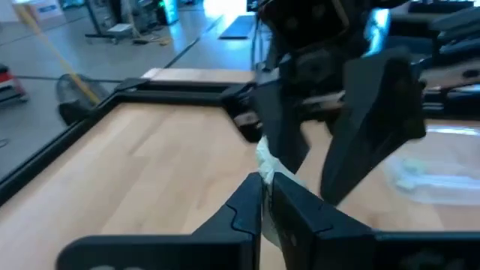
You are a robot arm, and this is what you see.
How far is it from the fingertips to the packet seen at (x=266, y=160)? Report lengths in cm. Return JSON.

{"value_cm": 1.7}

